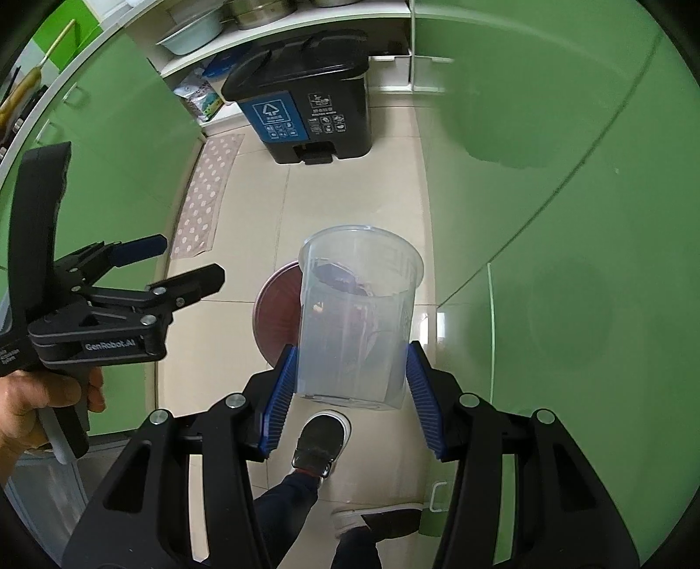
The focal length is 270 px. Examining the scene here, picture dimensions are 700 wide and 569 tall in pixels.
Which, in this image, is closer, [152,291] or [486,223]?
[152,291]

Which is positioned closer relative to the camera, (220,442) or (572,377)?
(220,442)

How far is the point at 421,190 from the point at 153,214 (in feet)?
3.030

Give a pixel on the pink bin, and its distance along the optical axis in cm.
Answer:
[274, 306], 48.9 cm

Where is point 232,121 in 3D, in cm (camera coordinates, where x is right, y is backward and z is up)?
(-51.1, -93.3, 70.2)

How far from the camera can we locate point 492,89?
7.50 inches

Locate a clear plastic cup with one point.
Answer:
[359, 306]

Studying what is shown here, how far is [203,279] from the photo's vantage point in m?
0.138

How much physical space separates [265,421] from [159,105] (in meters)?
1.152

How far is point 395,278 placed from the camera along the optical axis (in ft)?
0.360

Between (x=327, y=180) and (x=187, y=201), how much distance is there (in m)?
0.593

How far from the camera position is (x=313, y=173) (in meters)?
0.846

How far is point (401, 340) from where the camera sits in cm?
10.3

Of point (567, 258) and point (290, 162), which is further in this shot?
point (290, 162)

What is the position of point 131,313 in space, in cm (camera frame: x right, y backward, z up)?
(-10.4, -9.6, -1.4)

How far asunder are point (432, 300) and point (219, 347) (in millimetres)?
639

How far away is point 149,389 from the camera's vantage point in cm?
69.8

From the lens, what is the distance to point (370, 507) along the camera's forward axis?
1.849 ft

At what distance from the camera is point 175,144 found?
801 mm
